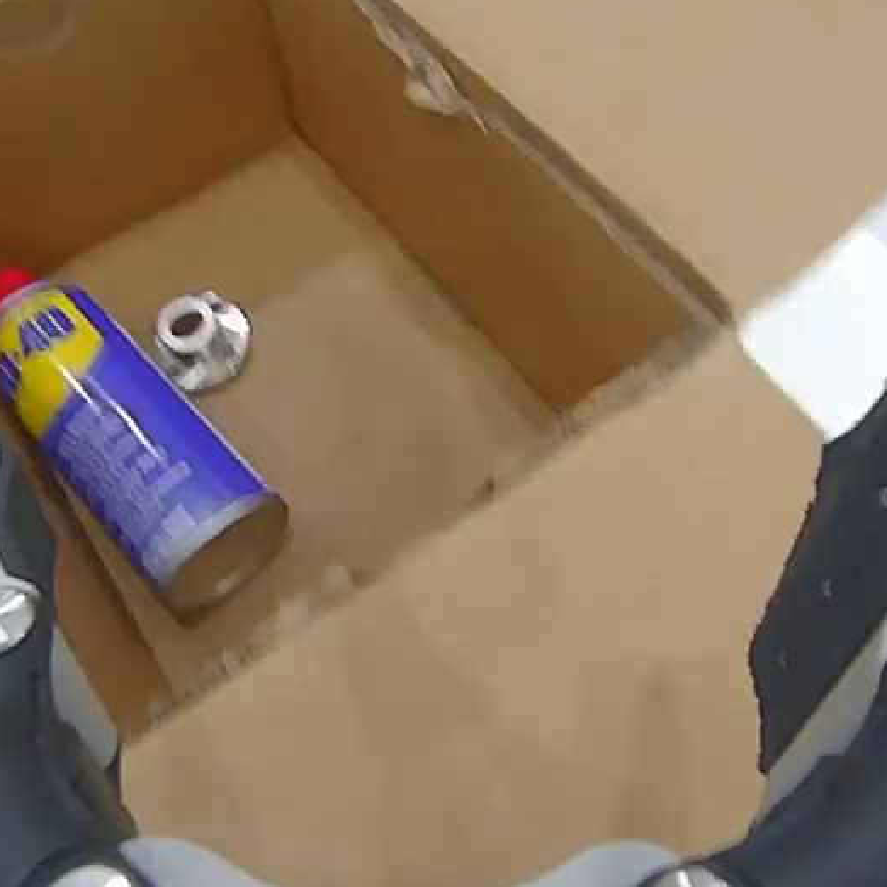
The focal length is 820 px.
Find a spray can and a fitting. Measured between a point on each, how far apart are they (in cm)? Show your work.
Spray can: at (128, 452), depth ≈ 33.9 cm
Fitting: at (201, 344), depth ≈ 41.3 cm
Gap in the image plane ≈ 4.9 cm
Depth gap = 41.3 - 33.9 = 7.4 cm
Straight-line distance = √(gap in the image plane² + depth gap²) = √(4.9² + 7.4²) = 8.9 cm
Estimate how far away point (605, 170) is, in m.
0.27
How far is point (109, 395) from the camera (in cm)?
35.3
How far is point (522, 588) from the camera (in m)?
0.21
